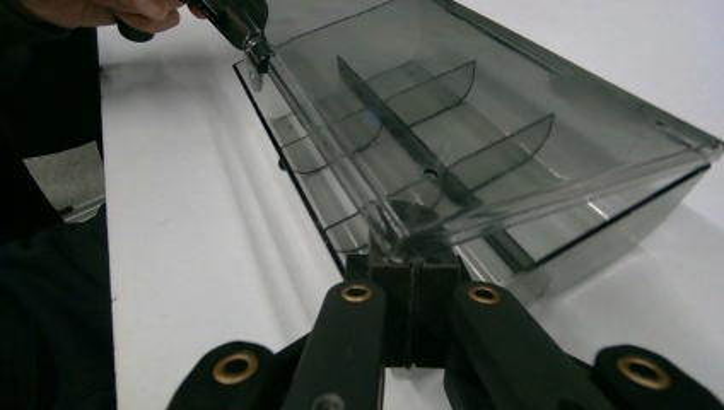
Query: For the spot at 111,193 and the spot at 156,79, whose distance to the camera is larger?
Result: The spot at 156,79.
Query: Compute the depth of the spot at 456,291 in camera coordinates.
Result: Roughly 0.068 m.
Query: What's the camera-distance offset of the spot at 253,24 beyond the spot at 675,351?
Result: Roughly 0.065 m.
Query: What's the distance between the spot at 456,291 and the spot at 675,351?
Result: Roughly 0.114 m.
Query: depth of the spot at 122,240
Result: Roughly 0.199 m.
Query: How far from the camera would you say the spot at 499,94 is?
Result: Roughly 0.202 m.
